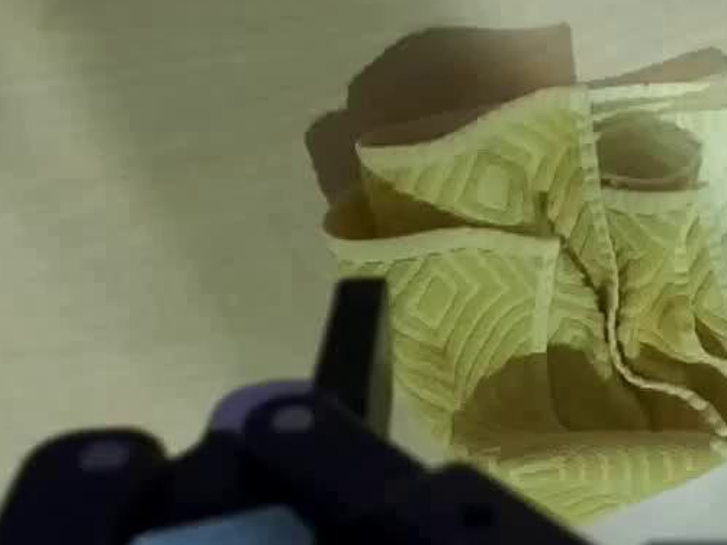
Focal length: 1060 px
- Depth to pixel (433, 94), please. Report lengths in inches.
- Approximately 19.4 inches
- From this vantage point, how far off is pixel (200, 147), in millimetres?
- Approximately 514 millimetres
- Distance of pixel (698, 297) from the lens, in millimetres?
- Approximately 500 millimetres
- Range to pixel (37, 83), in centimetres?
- Approximately 50.8 centimetres
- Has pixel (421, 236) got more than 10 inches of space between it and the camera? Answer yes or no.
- Yes
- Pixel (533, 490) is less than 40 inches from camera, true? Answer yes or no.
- Yes
